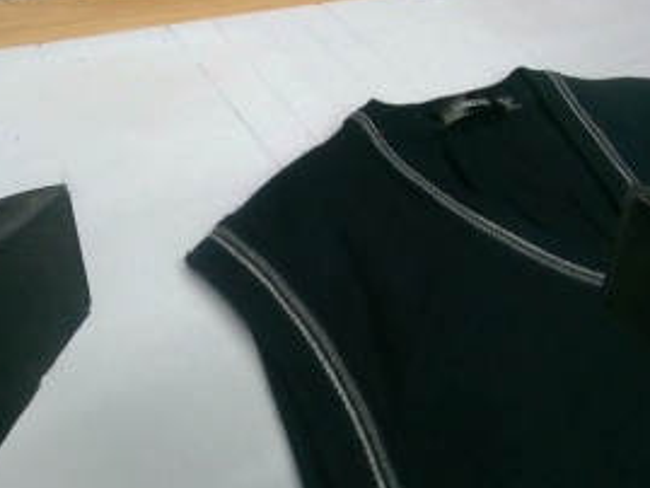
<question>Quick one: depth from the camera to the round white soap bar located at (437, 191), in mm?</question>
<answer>I can't answer that: there isn't a round white soap bar in the photo.</answer>
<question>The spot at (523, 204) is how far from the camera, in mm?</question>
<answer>277mm</answer>
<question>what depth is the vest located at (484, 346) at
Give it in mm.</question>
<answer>215mm</answer>
